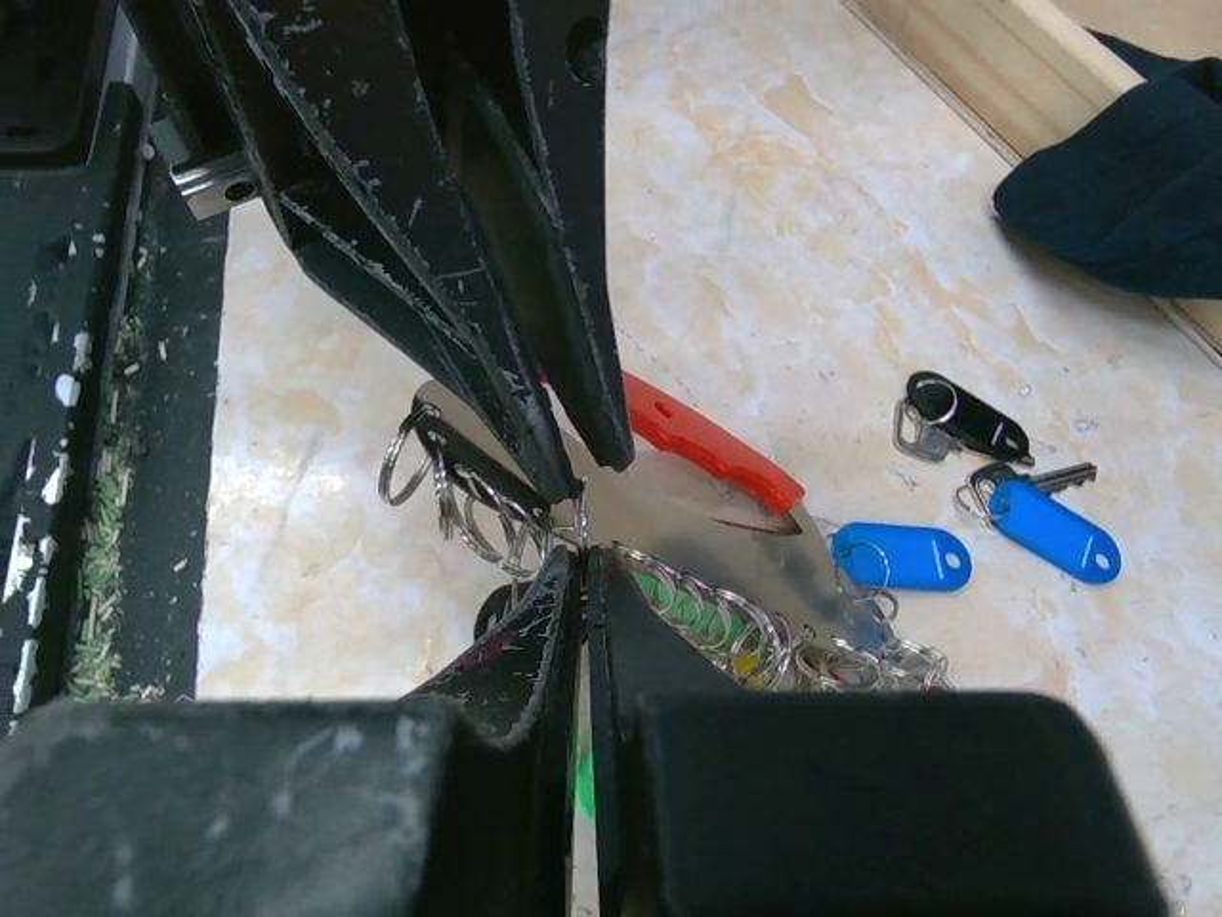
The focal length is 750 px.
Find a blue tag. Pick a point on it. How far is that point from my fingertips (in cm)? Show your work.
Where the fingertips would meet: at (592, 566), depth ≈ 14.9 cm
Blue tag: at (884, 554), depth ≈ 23.8 cm
Forward = object depth − fingertip depth = 23.8 − 14.9 = 8.9 cm
Right of the fingertips ≈ 9.1 cm
Down from the fingertips ≈ 0.9 cm
Straight-line distance = √(forward² + right² + down²) = √(8.9² + 9.1² + 0.9²) = 12.8 cm
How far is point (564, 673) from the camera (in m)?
0.086
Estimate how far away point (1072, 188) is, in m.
0.289
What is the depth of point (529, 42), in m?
0.109
